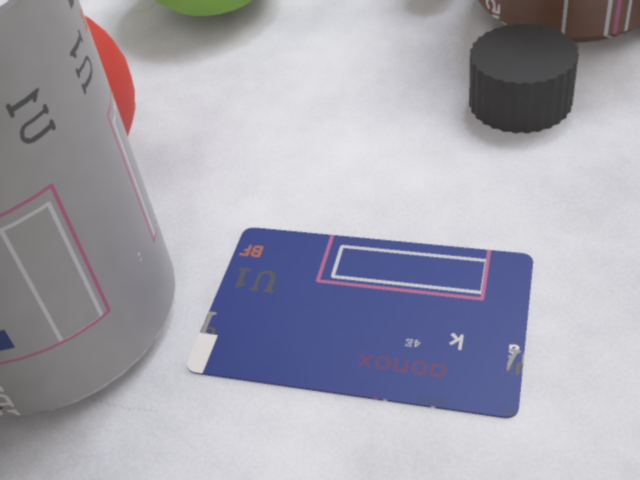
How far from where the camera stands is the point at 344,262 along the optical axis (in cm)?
24.1

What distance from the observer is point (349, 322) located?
0.740 ft

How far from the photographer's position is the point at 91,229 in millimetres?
189

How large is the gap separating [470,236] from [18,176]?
129 mm

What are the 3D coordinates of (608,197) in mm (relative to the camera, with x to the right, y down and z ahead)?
(85, -13, 248)

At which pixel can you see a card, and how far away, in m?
[371, 320], 0.225 m

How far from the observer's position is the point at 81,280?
193 mm

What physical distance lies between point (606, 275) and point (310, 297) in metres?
0.081

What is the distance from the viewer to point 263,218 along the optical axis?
0.259 metres

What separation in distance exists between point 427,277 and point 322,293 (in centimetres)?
3.0

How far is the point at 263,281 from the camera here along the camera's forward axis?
0.239m

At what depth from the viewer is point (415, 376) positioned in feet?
0.692

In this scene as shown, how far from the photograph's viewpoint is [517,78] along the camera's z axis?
261 mm

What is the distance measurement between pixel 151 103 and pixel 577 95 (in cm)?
15.1

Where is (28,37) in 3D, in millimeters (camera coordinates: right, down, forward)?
(-55, -38, 158)

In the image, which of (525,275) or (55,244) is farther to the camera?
(525,275)

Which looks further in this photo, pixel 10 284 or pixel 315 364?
pixel 315 364

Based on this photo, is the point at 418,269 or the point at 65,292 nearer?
the point at 65,292
